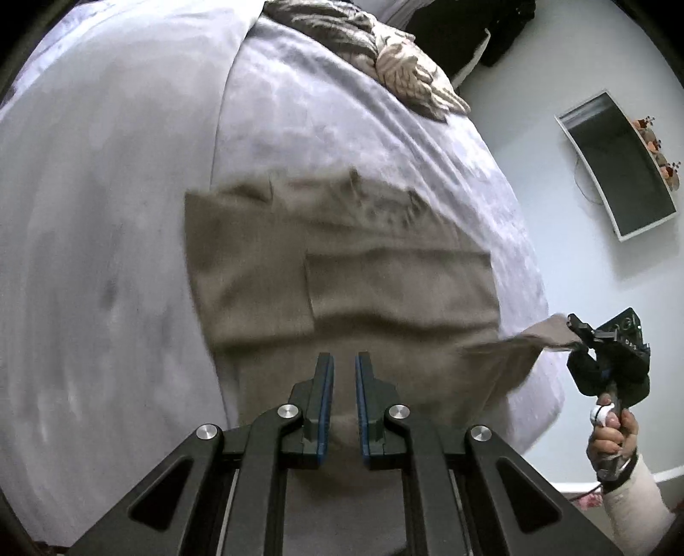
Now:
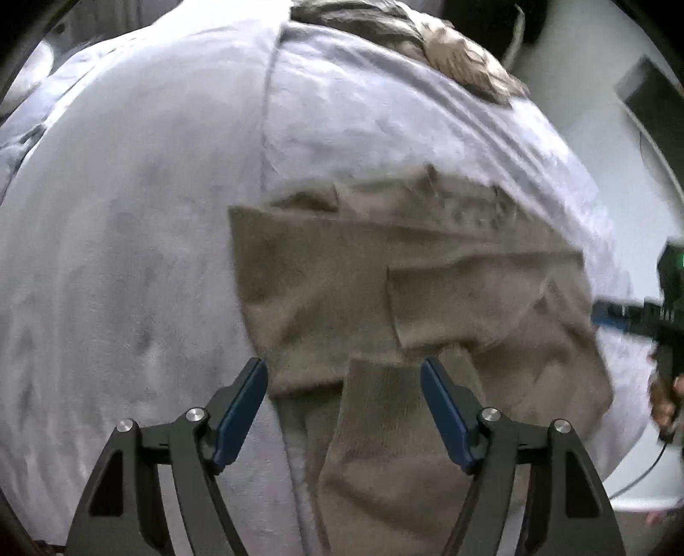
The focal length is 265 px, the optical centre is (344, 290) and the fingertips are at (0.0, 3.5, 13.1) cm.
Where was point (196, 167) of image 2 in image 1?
[158, 151]
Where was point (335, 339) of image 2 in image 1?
[262, 305]
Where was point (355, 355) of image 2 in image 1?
[278, 320]
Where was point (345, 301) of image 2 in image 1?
[271, 275]
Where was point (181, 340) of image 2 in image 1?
[138, 298]
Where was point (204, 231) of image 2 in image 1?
[162, 208]
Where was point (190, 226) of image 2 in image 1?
[150, 203]
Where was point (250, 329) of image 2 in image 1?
[196, 292]
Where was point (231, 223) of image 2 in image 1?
[185, 204]
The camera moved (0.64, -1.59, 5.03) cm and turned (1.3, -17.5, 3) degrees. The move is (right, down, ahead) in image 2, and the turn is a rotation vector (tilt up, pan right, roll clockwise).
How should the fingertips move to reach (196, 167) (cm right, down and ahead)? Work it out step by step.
Same point in image 1: (158, 151)
Lens distortion: too large to triangulate
Depth ~ 20.0 cm
Right of the camera ~ -13.9 cm
Down from the camera ~ -11.5 cm
Offset = (right, down, depth) - fingertips = (-13.9, -11.5, 20.0) - (0.0, 3.5, 13.1) = (-13.9, -15.0, 6.9) cm
If I closed now, would that point be between the fingertips? no
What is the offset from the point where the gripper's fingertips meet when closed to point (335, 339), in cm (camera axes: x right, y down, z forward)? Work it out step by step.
Same point in image 1: (262, 305)
Lens distortion: small
Without the rotation = (262, 305) rotated by (-1.3, 17.5, -3) degrees = (346, 312)
Disparity in y = 312 - 339 = -27 px
Pixels from centre = 312 - 290 = 22 px
Depth = (focal length * move down - pixels from centre * move ahead) / disparity = (265 * (-1.59) - 22 * 5.03) / (-27) = (-421.35 - 110.66) / (-27) = -532.01 / (-27) = 19.7 cm
Right of the camera = (x - centre x) * depth / focal length = (335 - 344) * 19.7 / 265 = -0.7 cm
Down from the camera = (y - centre y) * depth / focal length = (339 - 290) * 19.7 / 265 = 3.6 cm
Offset = (right, down, depth) - fingertips = (-0.7, 3.6, 19.7) - (0.0, 3.5, 13.1) = (-0.7, 0.1, 6.6) cm
If I closed now, would that point be between the fingertips? no
